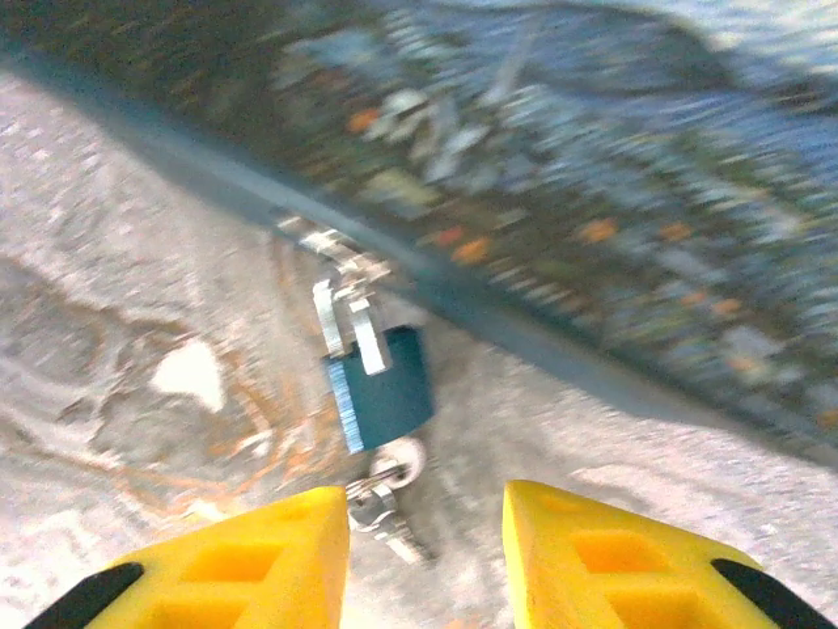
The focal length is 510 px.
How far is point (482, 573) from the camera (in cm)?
13.3
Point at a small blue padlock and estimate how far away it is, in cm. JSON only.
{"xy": [400, 405], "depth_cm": 12.7}
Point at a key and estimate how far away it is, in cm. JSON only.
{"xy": [373, 511], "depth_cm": 13.6}
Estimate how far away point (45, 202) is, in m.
0.150
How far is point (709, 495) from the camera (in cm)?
13.4
